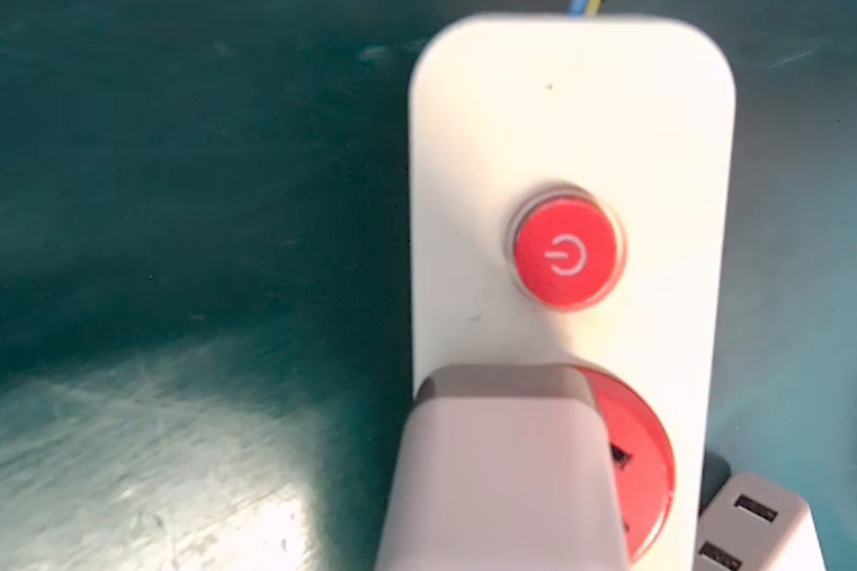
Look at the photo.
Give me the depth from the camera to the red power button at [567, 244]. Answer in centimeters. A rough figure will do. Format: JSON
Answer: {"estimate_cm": 10}
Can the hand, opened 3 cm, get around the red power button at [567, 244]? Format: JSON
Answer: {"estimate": true}
